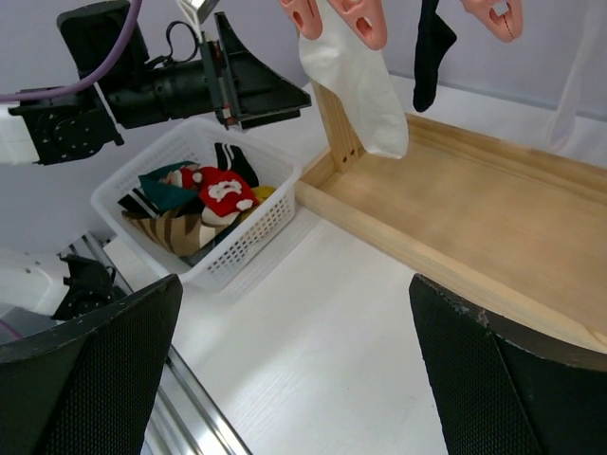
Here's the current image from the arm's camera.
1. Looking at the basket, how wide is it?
10.4 inches
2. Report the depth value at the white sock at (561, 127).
23.2 inches
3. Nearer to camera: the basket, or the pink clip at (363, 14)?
the pink clip
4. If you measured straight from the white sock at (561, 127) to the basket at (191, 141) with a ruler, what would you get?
26.2 inches
